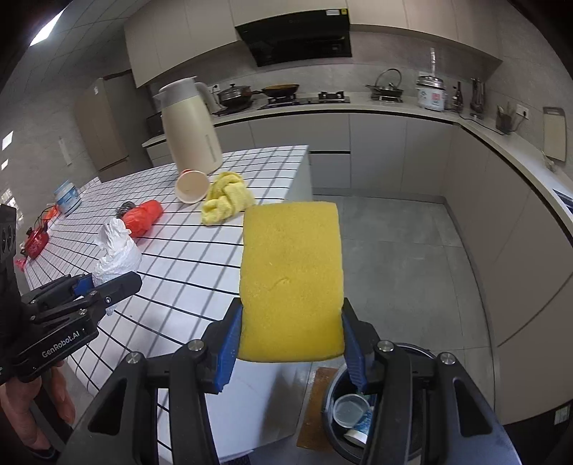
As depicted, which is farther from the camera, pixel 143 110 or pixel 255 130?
pixel 143 110

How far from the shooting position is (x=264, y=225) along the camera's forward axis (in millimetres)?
134

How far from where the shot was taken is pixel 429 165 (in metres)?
1.39

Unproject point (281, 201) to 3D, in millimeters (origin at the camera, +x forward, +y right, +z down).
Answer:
(362, -12, -75)

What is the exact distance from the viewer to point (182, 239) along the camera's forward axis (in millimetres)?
328

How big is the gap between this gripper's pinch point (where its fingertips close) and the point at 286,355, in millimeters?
34

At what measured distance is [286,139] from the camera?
5.133 ft

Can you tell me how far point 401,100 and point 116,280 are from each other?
83.23 inches

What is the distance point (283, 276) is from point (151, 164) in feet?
8.86

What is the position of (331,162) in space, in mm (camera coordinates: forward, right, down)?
(1633, 340, -664)

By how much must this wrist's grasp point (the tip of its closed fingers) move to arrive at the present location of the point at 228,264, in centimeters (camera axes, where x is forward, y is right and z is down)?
(14.4, -7.8, -1.2)

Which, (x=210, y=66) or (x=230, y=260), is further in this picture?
(x=210, y=66)

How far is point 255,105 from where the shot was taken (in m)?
1.63

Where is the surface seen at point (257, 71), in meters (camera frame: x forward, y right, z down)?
(1.589, -0.295, -1.665)

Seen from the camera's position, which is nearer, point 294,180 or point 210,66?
point 294,180

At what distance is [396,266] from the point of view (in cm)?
124.0

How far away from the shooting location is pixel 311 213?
136mm

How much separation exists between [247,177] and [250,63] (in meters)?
1.95

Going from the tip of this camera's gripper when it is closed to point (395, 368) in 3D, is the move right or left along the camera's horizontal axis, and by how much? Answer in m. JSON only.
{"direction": "right", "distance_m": 0.036}

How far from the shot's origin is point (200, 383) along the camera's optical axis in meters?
0.06

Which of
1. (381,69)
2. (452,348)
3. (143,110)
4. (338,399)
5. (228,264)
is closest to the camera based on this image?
(228,264)

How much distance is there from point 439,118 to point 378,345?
174.6 centimetres

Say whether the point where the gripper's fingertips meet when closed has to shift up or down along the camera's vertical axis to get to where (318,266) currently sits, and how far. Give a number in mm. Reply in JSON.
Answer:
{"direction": "up", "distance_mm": 25}

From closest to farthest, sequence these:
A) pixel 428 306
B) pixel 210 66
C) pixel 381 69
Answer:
pixel 428 306 → pixel 381 69 → pixel 210 66

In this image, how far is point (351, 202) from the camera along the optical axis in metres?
1.76

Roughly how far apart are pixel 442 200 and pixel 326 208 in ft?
6.47

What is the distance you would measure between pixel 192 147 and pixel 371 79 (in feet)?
6.13
